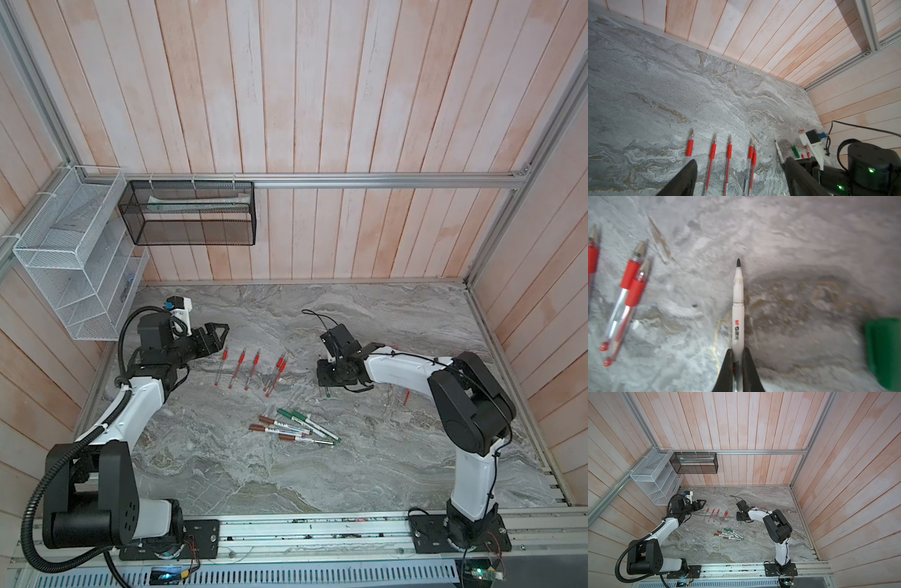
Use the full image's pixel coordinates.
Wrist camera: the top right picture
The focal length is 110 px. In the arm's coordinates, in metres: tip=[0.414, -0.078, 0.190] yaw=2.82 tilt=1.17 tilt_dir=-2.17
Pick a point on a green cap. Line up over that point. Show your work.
Green cap: at (795, 151)
Going straight down, the gripper lands at: (693, 174)
Error right in the image ~ 0.349 m
Error up in the image ~ 0.077 m
Image right, in the arm's axes = (cos(yaw), sin(yaw)) = (cos(2.82), sin(2.82)) = (-0.949, 0.316)
Image up, in the arm's axes = (-sin(yaw), cos(yaw)) = (-0.316, -0.949)
Move = error right * image right + error up * image up = 0.349 * (-0.949, 0.316) + 0.077 * (-0.316, -0.949) = (-0.356, 0.037) m
Goal = tip + move = (0.414, -0.078) + (-0.356, 0.037) = (0.058, -0.041) m
Length of the move = sqrt((-0.356)**2 + 0.037**2) = 0.358 m
Lined up before the move (within 0.02 m)? 0.358 >= 0.02, so no
